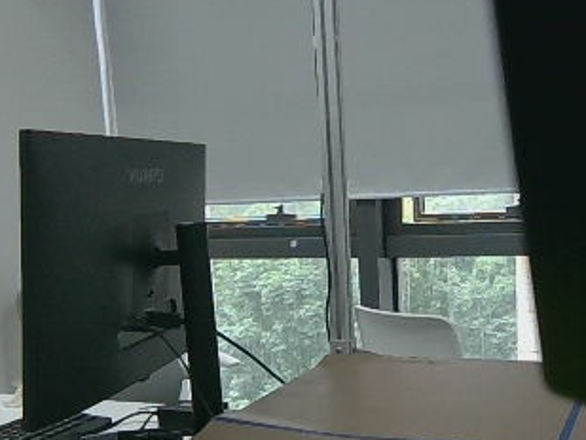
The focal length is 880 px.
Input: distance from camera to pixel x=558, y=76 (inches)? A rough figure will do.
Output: 3 in.
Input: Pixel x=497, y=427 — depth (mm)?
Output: 956 mm.
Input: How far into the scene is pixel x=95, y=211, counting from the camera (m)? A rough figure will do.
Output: 1.06 m.
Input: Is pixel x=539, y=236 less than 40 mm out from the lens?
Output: No.
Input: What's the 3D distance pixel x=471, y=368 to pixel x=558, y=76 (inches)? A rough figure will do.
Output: 47 in.
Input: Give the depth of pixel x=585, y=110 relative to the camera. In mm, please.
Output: 76 mm.
